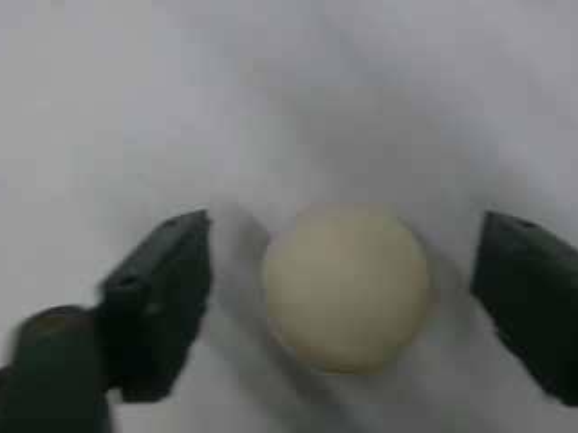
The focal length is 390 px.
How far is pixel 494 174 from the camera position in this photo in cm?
11.8

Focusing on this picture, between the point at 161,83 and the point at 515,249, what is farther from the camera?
the point at 161,83

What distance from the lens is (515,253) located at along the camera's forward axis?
76mm

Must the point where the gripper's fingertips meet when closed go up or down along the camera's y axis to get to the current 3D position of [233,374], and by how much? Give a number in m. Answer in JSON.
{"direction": "down", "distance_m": 0.039}

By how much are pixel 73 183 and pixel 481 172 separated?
123 millimetres

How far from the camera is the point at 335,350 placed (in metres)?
0.08

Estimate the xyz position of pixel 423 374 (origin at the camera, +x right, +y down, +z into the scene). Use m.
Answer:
(0.039, 0.046, 0.113)

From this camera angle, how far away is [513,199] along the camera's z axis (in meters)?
0.12

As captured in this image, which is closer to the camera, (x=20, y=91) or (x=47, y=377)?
(x=47, y=377)

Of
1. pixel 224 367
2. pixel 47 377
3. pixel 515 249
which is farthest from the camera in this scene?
pixel 224 367

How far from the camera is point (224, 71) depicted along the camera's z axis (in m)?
0.12

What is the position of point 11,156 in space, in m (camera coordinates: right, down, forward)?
(-0.083, -0.018, 0.119)

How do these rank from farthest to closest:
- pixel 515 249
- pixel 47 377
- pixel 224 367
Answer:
pixel 224 367
pixel 515 249
pixel 47 377

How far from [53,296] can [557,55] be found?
17.2 cm

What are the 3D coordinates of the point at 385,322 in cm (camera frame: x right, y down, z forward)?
(2.0, 2.2, 7.9)

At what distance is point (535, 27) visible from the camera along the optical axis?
0.12 meters

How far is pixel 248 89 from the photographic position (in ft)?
0.40

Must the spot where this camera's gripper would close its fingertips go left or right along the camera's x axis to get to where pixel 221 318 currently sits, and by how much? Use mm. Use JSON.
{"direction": "left", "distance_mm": 32}

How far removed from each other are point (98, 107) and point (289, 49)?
61mm

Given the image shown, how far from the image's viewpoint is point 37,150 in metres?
0.12

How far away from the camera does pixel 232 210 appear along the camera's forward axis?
0.12m

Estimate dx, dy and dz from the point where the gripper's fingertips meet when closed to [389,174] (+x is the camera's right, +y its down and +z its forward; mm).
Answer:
(18, -19, 7)

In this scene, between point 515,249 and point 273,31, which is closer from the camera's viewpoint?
point 515,249

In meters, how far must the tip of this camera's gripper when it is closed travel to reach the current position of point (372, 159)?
0.03

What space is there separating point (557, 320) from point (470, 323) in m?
0.05

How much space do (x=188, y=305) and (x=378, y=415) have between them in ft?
0.23
